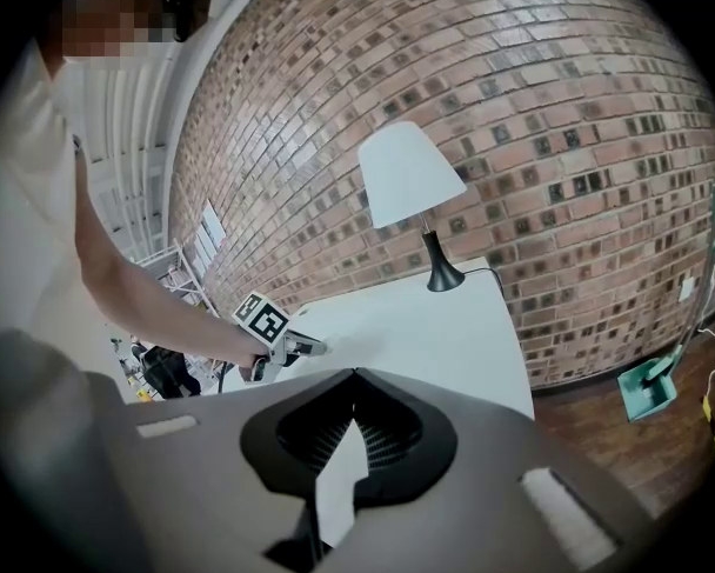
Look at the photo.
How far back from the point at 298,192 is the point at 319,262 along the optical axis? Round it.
The distance from the camera to the point at 319,262 exceeds that to the point at 298,192 by 12 cm.
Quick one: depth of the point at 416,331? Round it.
The point at 416,331 appears at a camera distance of 32 cm.
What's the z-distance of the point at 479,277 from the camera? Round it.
The point at 479,277 is at a depth of 37 cm.
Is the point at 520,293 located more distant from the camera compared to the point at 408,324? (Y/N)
Y.
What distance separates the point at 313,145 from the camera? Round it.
The distance from the camera to the point at 313,145 comes out to 49 cm.
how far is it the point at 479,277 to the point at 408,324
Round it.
The point at 479,277 and the point at 408,324 are 20 cm apart.
